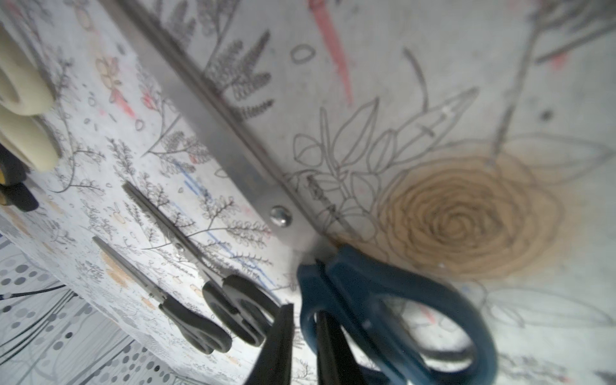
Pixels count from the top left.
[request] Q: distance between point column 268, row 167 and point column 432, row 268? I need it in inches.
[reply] 2.3
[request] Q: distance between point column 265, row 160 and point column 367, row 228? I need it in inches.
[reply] 1.5
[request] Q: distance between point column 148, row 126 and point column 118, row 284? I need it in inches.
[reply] 9.6
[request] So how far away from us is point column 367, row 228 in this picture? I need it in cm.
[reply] 6.7
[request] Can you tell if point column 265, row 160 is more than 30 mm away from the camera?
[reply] Yes.
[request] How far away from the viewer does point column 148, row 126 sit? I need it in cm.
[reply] 8.1
